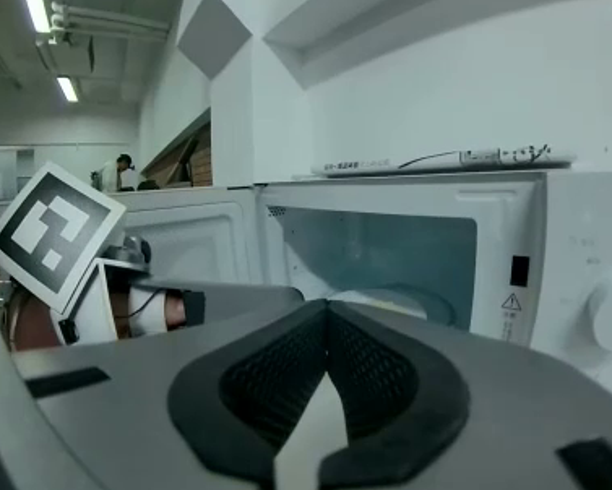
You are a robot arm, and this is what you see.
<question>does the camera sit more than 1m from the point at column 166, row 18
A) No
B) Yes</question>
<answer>B) Yes</answer>
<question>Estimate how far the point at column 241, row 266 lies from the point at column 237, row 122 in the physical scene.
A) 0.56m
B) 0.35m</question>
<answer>A) 0.56m</answer>
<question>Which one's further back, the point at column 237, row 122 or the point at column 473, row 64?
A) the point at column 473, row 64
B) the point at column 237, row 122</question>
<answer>B) the point at column 237, row 122</answer>
